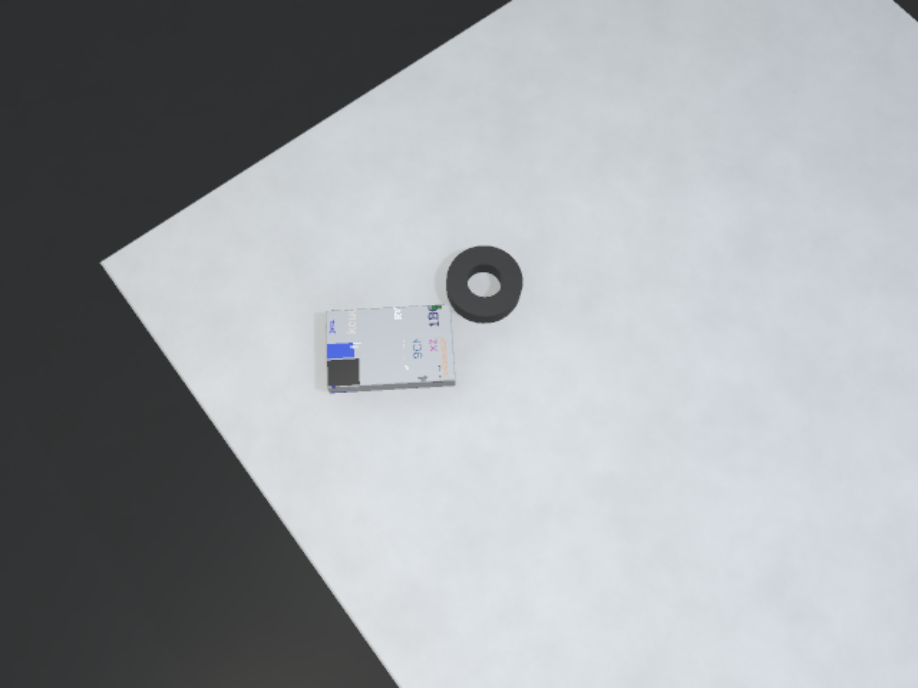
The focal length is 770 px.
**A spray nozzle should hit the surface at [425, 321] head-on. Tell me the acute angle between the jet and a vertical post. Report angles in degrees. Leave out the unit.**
0

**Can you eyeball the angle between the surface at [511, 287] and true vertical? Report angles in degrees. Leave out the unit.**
89

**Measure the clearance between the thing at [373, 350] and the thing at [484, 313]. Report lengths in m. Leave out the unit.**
0.004

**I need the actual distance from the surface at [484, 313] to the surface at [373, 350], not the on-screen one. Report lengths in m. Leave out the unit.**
0.103

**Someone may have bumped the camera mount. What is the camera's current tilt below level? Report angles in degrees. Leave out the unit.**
72

